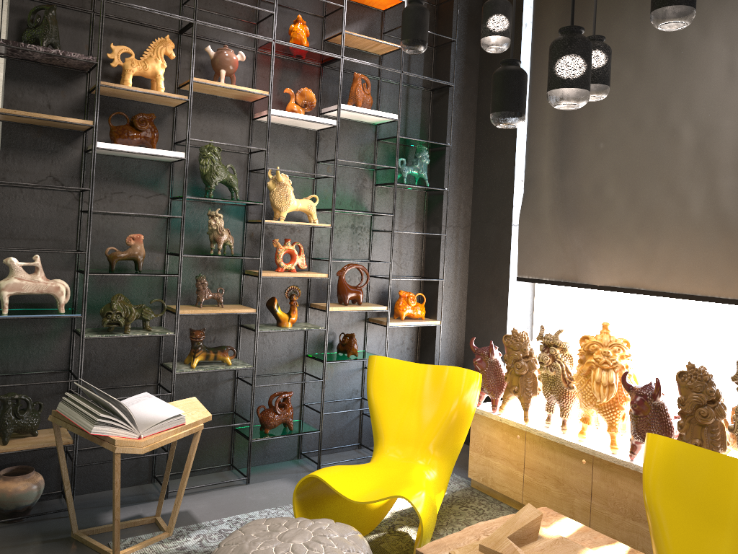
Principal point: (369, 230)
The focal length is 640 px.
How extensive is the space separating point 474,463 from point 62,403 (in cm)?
242

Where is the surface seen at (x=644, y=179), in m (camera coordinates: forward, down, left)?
(3.81, -0.30, -1.65)

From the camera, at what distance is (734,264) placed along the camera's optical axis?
335cm

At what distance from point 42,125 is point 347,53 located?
6.85ft

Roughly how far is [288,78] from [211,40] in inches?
22.4

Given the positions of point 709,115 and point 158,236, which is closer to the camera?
point 709,115

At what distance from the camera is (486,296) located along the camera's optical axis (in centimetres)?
484

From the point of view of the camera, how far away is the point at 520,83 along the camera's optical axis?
2.19m

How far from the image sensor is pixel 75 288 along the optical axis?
358 cm

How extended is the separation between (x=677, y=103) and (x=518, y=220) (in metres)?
1.40

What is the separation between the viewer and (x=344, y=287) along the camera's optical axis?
4.38 meters

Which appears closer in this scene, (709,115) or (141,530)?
(141,530)

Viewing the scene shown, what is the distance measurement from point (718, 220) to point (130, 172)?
3.31 metres

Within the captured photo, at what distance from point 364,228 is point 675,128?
2141mm

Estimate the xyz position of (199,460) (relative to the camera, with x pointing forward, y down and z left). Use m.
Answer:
(4.01, 1.45, 1.06)

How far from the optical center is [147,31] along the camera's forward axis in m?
3.79

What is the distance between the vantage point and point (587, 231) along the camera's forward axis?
4.08 metres

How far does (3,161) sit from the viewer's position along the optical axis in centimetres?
338

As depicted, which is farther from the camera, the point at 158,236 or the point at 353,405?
the point at 353,405

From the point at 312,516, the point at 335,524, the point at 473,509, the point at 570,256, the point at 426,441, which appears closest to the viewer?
the point at 335,524

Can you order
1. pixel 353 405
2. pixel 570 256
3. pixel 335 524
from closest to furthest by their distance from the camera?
pixel 335 524, pixel 570 256, pixel 353 405

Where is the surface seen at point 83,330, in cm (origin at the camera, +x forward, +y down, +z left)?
(337, 52, 151)

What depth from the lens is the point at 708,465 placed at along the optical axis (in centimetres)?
218
